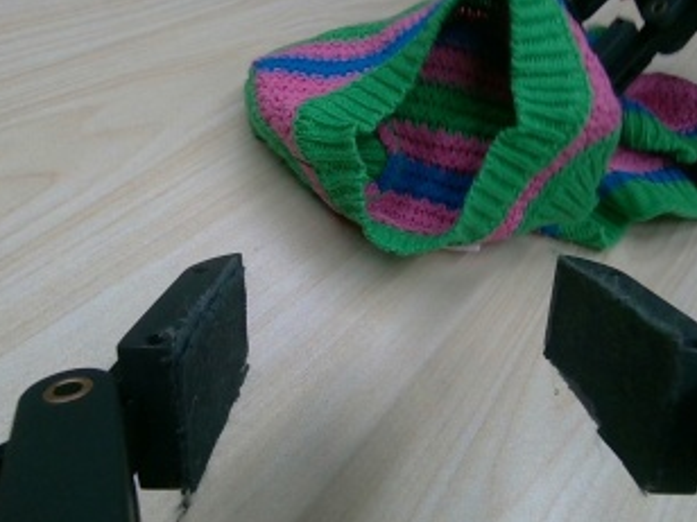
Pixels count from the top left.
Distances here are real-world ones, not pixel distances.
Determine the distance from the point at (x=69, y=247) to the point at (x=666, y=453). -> About 0.156 m apart.
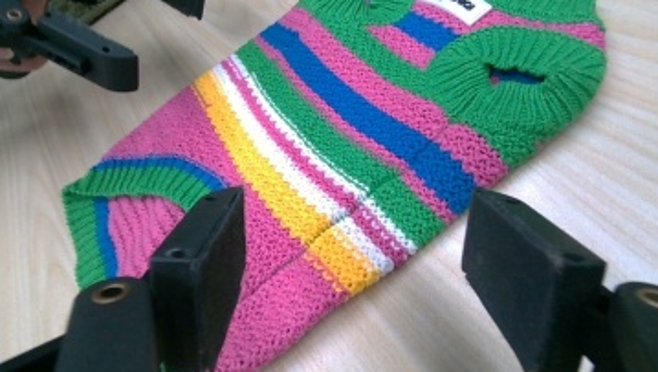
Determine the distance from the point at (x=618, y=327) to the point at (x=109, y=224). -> About 0.212 m apart.
